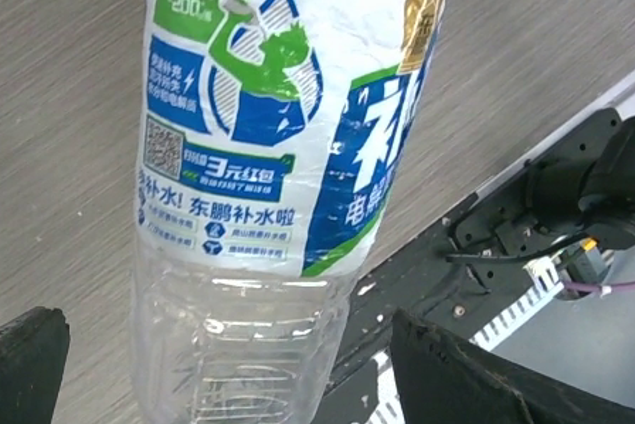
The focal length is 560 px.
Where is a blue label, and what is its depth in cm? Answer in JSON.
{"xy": [376, 121], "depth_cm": 11.7}
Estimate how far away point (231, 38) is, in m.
0.10
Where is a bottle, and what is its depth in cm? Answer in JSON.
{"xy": [291, 30], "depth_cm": 10.0}
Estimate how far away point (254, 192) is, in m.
0.12
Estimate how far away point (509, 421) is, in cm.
8.5
